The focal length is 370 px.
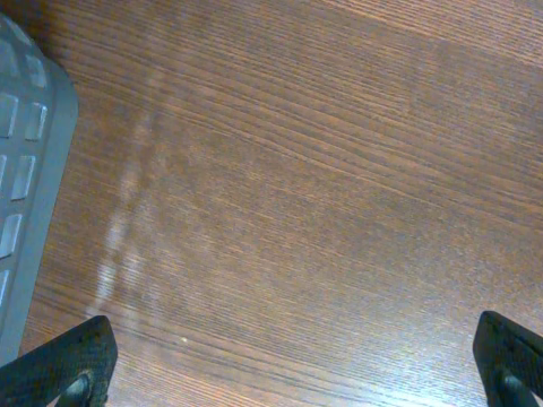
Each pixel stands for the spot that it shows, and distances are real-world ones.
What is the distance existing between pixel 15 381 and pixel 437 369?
25.7cm

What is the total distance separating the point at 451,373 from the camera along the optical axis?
0.810 feet

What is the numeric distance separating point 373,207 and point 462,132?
76 mm

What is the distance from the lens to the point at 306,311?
0.259m

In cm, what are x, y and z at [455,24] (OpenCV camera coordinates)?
(12.0, -11.7, 23.1)

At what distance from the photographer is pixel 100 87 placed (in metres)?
0.269

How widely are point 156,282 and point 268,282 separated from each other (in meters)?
0.083

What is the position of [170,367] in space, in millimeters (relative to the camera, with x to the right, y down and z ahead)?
(-75, 122, 277)

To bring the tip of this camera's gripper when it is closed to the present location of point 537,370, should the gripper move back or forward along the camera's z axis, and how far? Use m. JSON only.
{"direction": "back", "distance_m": 0.027}

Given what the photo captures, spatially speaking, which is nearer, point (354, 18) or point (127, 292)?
point (354, 18)

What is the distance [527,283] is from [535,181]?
0.069 meters

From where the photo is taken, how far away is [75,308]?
0.285 metres

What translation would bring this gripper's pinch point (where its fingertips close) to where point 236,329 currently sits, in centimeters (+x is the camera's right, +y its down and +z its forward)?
(-3.0, 5.7, 17.2)

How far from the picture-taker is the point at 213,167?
26.2 cm

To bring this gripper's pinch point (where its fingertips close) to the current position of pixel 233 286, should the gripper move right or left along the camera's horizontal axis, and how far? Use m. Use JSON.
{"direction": "left", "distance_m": 0.032}

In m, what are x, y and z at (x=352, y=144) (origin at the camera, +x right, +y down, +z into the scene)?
(0.055, -0.040, 0.246)

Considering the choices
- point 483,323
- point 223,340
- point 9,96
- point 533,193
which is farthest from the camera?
point 223,340

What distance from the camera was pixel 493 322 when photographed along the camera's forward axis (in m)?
0.084

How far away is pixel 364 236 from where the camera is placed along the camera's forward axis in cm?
24.9

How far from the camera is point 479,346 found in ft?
0.297

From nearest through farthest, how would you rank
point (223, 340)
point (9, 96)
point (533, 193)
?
point (9, 96) < point (533, 193) < point (223, 340)

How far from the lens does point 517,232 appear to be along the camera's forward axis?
23.4cm

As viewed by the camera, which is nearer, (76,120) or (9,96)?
(9,96)

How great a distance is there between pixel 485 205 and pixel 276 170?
143mm

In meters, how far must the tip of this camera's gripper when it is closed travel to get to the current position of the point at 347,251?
0.164

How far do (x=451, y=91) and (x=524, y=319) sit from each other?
0.163 metres
